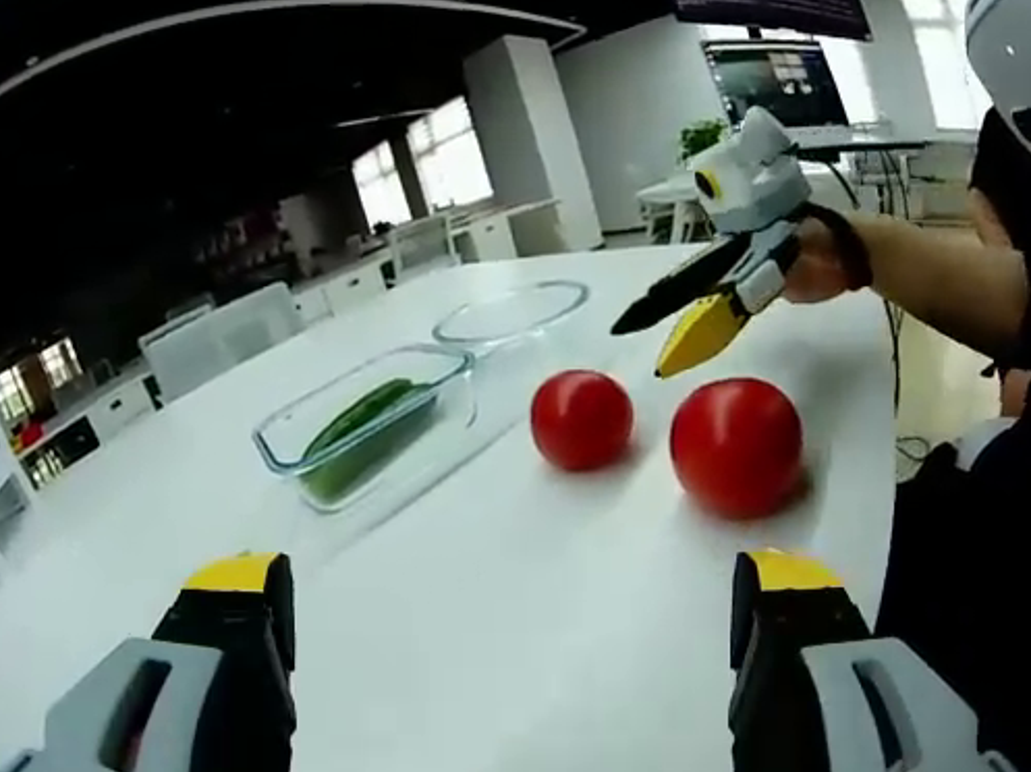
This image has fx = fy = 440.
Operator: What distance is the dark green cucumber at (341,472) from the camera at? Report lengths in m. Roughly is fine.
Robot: 0.31
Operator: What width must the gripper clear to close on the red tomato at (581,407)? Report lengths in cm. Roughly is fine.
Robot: 6
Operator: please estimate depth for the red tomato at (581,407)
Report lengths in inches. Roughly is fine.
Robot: 10
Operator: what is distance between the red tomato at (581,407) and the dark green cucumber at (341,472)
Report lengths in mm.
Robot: 187
